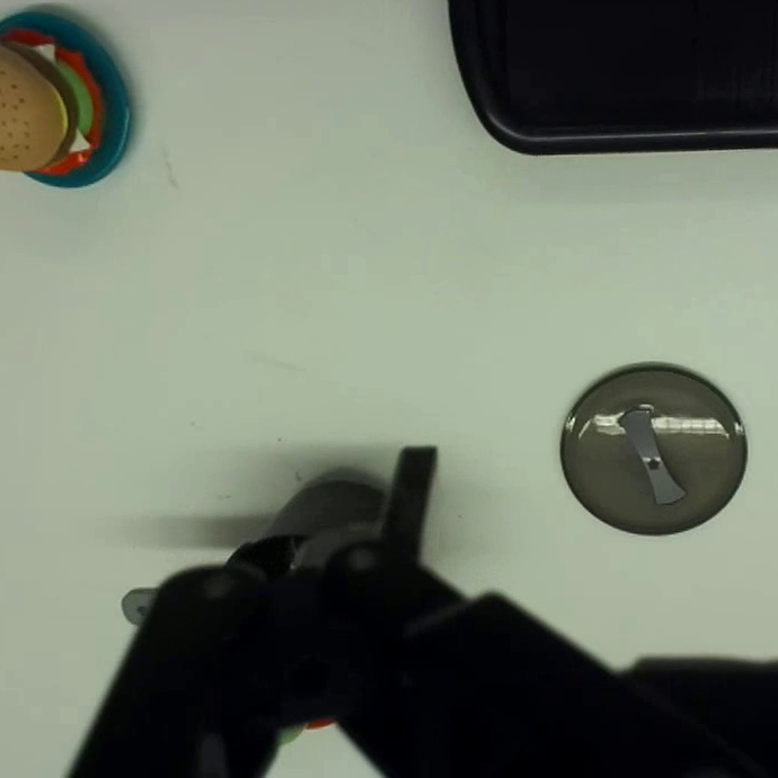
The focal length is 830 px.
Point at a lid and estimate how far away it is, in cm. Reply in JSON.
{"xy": [610, 492], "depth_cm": 52.4}
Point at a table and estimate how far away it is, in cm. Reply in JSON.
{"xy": [312, 271], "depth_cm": 50.8}
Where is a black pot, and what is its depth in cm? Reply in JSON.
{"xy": [323, 505], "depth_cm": 50.4}
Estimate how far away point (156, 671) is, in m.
0.093
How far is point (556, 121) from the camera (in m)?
0.444
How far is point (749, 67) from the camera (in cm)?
42.9
